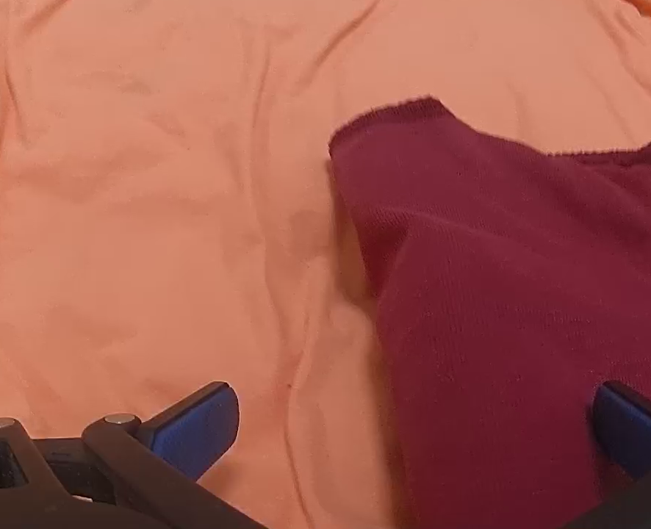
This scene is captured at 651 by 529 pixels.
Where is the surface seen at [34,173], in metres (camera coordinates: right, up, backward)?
(-0.161, 0.048, -0.269)

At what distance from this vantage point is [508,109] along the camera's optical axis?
0.354 m

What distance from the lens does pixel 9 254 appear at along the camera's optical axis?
0.235 meters

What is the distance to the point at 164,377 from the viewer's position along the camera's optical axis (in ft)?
0.688

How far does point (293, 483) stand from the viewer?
18.9 cm

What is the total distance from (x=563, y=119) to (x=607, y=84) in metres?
0.096

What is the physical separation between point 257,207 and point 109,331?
0.315ft

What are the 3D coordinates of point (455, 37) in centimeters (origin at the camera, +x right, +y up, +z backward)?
(9.9, 18.2, -40.6)

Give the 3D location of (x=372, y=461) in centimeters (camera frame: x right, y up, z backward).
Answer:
(1.6, -7.3, -19.6)

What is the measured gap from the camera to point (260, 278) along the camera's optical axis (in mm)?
247

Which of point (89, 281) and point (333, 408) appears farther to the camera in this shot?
point (89, 281)

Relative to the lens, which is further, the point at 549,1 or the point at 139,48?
the point at 549,1

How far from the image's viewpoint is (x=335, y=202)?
27.8cm

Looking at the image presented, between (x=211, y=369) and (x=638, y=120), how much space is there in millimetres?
373

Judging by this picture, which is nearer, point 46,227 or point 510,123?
point 46,227

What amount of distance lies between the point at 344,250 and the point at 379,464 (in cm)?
10.5

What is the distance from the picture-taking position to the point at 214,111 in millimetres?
309

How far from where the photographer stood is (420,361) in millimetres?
178

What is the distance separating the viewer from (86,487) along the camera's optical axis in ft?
0.303

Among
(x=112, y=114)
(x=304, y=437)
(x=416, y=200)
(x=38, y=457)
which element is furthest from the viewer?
(x=112, y=114)

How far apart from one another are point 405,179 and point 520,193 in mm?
51

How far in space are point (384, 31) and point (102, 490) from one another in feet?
1.250

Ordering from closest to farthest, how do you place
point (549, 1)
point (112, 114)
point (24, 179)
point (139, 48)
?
point (24, 179) → point (112, 114) → point (139, 48) → point (549, 1)
